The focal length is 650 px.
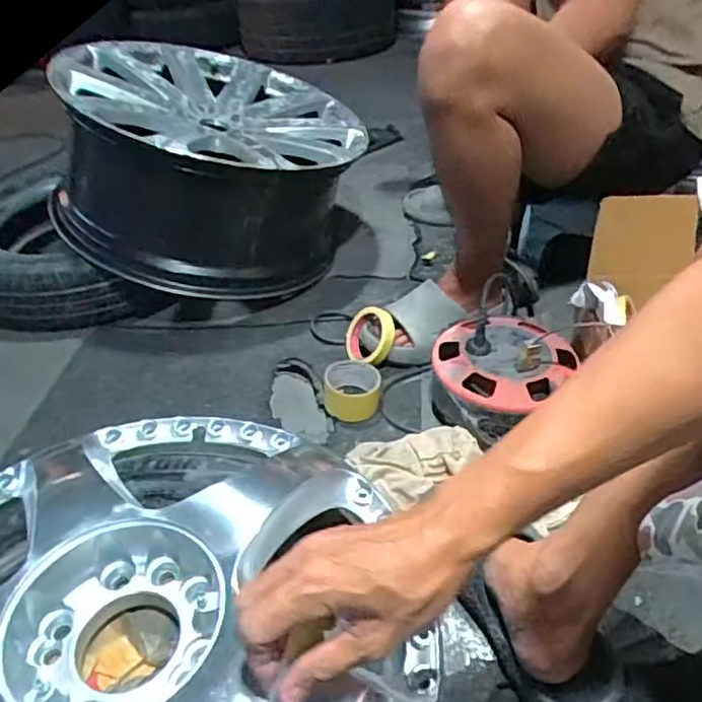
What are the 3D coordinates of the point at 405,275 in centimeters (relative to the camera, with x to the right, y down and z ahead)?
(10.7, -14.9, 127.2)

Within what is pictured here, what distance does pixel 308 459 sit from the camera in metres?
0.636

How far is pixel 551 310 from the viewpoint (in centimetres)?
113.7

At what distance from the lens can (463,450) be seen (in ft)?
2.709

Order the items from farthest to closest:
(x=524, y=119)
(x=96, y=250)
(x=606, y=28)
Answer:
(x=96, y=250) > (x=606, y=28) > (x=524, y=119)

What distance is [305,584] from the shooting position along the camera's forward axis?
36.3cm

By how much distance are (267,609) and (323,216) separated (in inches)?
44.59

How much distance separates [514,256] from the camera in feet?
3.837

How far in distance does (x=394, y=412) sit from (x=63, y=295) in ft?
2.069

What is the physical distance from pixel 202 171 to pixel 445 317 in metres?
0.447

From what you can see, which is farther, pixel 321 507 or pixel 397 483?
pixel 397 483

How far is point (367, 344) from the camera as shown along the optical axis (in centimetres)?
108.5

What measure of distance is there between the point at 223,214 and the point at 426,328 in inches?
15.48

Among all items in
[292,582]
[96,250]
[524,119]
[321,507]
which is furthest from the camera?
[96,250]

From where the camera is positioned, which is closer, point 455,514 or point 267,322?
point 455,514

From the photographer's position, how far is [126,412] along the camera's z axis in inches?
40.56

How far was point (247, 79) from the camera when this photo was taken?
1.351 meters

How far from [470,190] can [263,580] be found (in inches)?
25.10

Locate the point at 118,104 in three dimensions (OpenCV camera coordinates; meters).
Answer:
(-0.383, -0.405, 1.065)

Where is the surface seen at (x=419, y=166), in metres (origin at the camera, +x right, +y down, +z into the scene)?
(0.188, -0.506, 1.779)

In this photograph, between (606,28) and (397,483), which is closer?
(397,483)

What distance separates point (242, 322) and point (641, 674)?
0.836m

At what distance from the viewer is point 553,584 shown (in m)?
0.581
